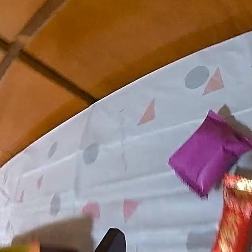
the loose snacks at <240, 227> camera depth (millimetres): 138
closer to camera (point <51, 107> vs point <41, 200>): point <41, 200>
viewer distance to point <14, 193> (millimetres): 492
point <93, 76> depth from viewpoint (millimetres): 384
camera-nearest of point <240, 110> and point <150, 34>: point <240, 110>
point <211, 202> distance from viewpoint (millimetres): 173
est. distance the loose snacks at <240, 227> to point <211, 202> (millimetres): 36
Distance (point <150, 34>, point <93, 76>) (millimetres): 122
